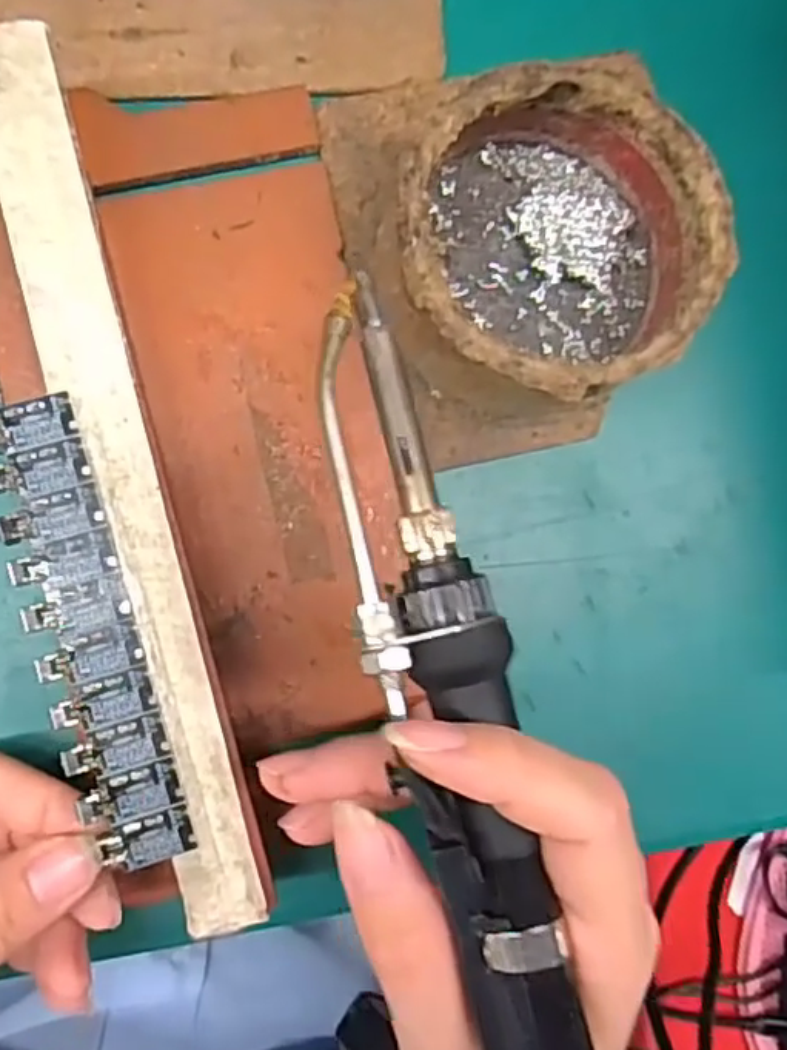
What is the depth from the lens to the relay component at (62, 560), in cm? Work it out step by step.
Opposite edges: (8, 575), (113, 551)
Physical size across the line of sight ~ 2.5 cm
Size in the image = sqrt((113 - 8)**2 + (575 - 551)**2) = 108 px
Focal length ~ 870 px
Depth = focal length * physical size / size in the image = 870 * 2.5 / 108 = 20.1 cm
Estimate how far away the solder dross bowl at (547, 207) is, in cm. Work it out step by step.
Opposite edges: (569, 61), (569, 400)
Physical size across the line of sight ~ 9.0 cm
Size in the image = 400 - 61 = 339 px
Depth = focal length * physical size / size in the image = 870 * 9.0 / 339 = 23.1 cm
